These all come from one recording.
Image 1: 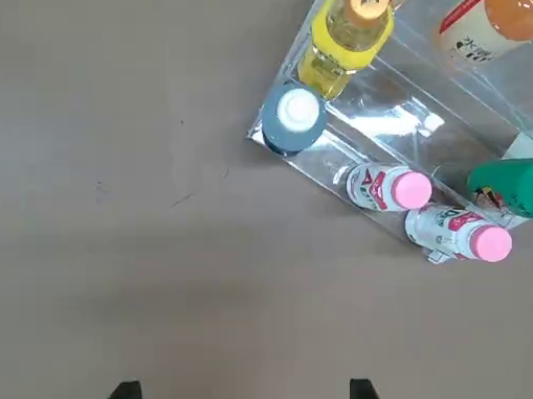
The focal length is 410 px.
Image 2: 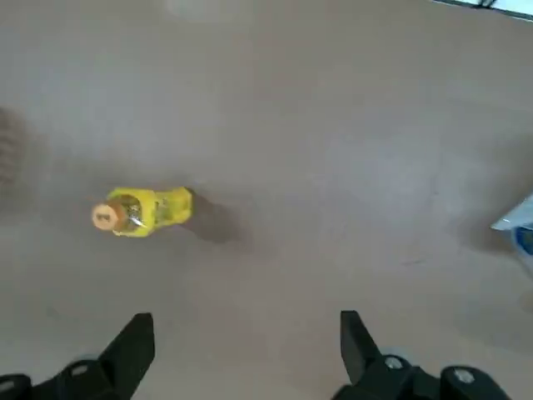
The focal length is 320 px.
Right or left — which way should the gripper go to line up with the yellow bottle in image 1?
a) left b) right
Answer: b
